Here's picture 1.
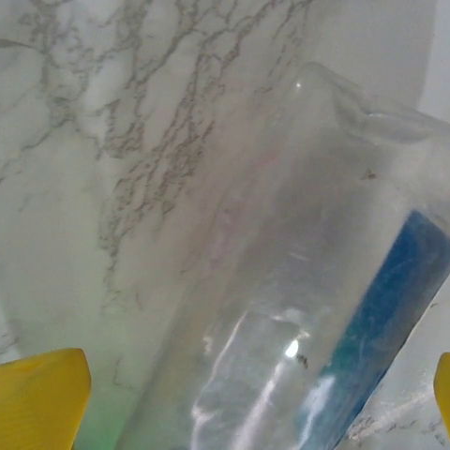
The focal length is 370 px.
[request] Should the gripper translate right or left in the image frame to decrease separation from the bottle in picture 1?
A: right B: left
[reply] A
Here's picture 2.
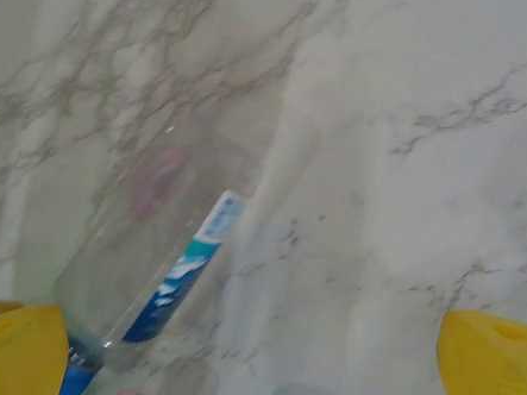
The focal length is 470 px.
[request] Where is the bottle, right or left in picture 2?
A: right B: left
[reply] B
